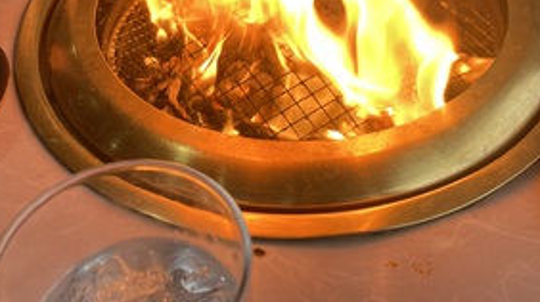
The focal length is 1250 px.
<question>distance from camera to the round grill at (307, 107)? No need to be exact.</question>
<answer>87 cm.</answer>
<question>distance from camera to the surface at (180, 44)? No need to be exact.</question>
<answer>92 cm.</answer>
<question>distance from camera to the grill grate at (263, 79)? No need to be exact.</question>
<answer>89 cm.</answer>
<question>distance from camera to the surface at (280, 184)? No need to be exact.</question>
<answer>78 cm.</answer>
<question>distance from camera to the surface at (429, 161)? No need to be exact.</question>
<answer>79 cm.</answer>
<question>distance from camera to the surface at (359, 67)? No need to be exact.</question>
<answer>88 cm.</answer>
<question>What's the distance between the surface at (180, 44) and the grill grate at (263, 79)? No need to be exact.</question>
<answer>Roughly 7 cm.</answer>
